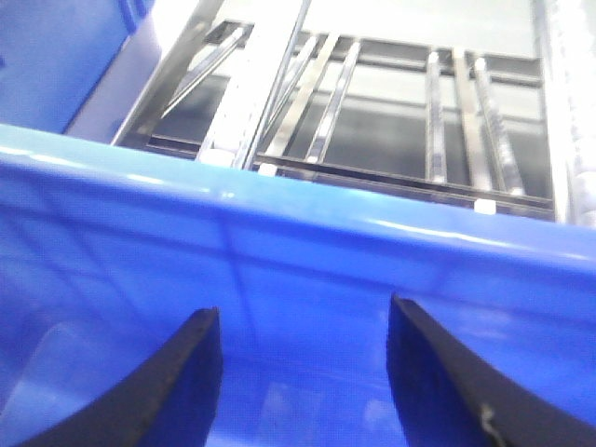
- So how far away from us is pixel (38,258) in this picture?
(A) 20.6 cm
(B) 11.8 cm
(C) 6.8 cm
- A
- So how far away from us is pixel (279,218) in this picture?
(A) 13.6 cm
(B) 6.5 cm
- A
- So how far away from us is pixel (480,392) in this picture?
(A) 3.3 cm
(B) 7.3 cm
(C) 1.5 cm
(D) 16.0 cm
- B
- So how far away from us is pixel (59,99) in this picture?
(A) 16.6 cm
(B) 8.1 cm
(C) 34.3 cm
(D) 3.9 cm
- C
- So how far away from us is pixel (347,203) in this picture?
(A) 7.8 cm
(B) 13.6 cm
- B
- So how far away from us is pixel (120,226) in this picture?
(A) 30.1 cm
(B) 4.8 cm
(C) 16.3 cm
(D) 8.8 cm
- C
